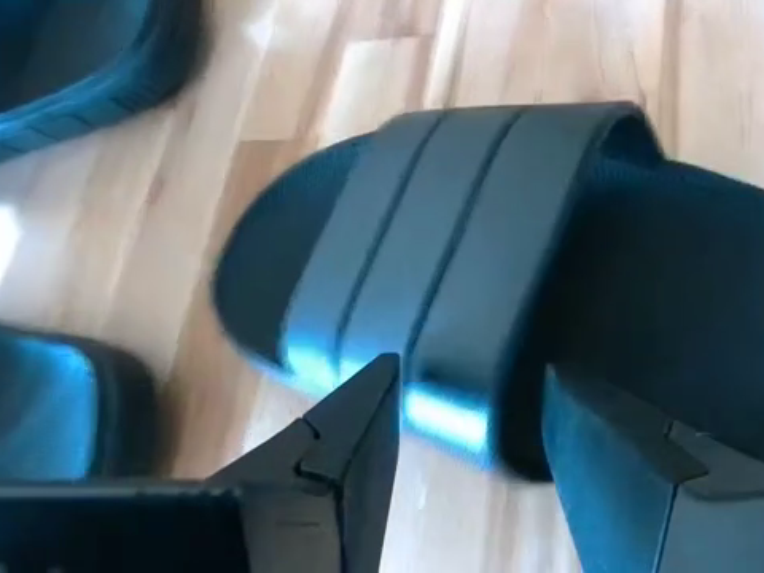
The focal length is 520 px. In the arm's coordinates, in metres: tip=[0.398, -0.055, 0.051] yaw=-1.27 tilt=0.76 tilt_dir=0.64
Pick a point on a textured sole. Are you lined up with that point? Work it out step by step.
Textured sole: pixel (129, 88)
Where the gripper would land if lowered vertically: (479, 381)
Error right in the picture: about -0.175 m
Error up in the picture: about 0.158 m
Picture right, in the arm's axes = (cos(yaw), sin(yaw)) = (cos(-1.27), sin(-1.27)) = (0.296, -0.955)
Picture up, in the arm's axes = (-sin(yaw), cos(yaw)) = (0.955, 0.296)
Move = error right * picture right + error up * picture up = -0.175 * (0.296, -0.955) + 0.158 * (0.955, 0.296) = (0.099, 0.214) m
Target = tip + move = (0.398, -0.055) + (0.099, 0.214) = (0.497, 0.159) m
Length of the move = sqrt(0.099^2 + 0.214^2) = 0.236 m
Lined up (within 0.02 m)? 0.236 >= 0.02, so no
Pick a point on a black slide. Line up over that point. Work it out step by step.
Black slide: pixel (43, 69)
Where the gripper would land if lowered vertically: (479, 381)
Error right in the picture: about -0.261 m
Error up in the picture: about 0.204 m
Picture right, in the arm's axes = (cos(yaw), sin(yaw)) = (cos(-1.27), sin(-1.27)) = (0.296, -0.955)
Picture up, in the arm's axes = (-sin(yaw), cos(yaw)) = (0.955, 0.296)
Move = error right * picture right + error up * picture up = -0.261 * (0.296, -0.955) + 0.204 * (0.955, 0.296) = (0.118, 0.310) m
Target = tip + move = (0.398, -0.055) + (0.118, 0.310) = (0.516, 0.255) m
Length of the move = sqrt(0.118^2 + 0.310^2) = 0.332 m
Lined up before moving (within 0.02 m)? 0.332 >= 0.02, so no
